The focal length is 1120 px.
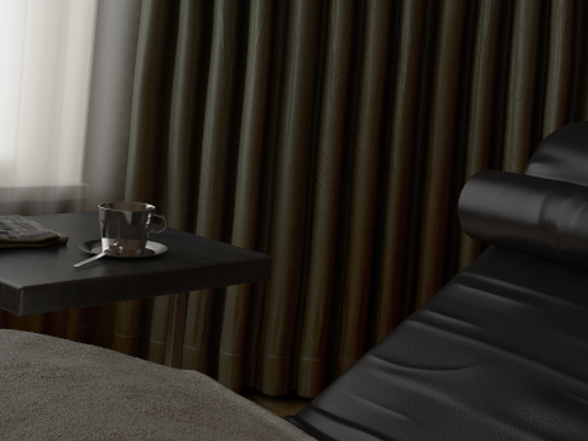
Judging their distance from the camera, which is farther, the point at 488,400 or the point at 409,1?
the point at 409,1

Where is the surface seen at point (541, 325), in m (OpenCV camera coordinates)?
(0.39, 0.17, 1.81)

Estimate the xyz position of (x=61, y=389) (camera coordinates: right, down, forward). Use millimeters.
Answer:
(-254, 181, 1322)

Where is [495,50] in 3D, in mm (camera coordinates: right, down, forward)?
(511, -425, 2795)

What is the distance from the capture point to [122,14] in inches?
116

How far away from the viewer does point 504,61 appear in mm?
2855

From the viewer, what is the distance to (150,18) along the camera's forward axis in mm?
2872

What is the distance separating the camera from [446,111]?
9.27 ft

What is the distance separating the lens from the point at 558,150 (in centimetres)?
205

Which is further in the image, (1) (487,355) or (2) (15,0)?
(2) (15,0)

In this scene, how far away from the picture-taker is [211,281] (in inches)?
78.5

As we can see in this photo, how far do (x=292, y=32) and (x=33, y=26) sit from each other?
2.12 feet

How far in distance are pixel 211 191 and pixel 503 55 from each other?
823 mm

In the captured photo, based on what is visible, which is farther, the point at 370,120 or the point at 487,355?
the point at 370,120

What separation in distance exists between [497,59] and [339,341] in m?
0.82

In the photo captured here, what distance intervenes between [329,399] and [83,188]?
51.1 inches

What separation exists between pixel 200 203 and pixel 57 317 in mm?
481

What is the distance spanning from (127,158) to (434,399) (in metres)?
1.49

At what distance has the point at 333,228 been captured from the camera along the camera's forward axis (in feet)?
9.37

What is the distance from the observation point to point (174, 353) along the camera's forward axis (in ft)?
7.61

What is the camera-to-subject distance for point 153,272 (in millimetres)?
1905
